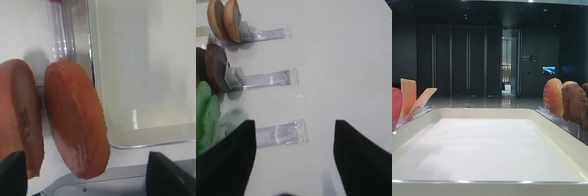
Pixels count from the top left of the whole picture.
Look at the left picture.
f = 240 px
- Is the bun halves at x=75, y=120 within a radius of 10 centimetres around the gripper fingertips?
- Yep
